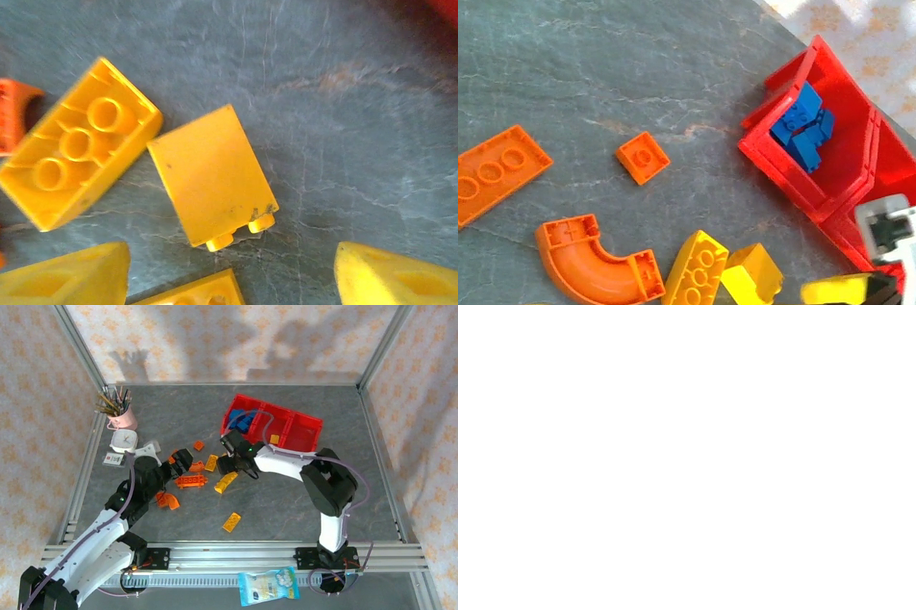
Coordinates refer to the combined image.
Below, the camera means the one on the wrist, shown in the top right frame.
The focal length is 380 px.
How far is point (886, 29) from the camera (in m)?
0.609
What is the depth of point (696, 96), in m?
0.375
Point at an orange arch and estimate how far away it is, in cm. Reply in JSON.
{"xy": [597, 263], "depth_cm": 23.7}
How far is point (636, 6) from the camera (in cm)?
36.5
